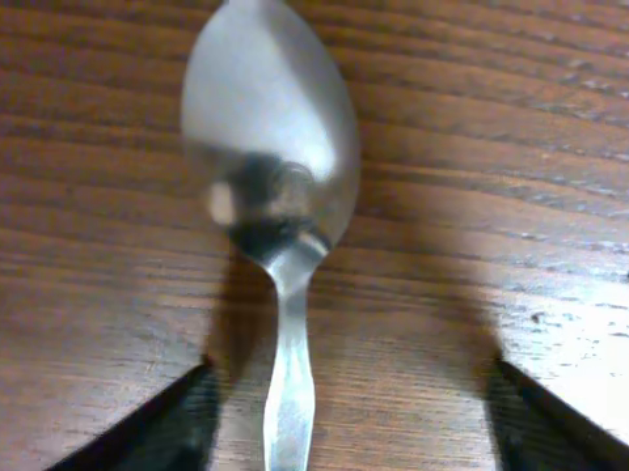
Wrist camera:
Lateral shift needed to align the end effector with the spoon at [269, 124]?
Left 0.012m.
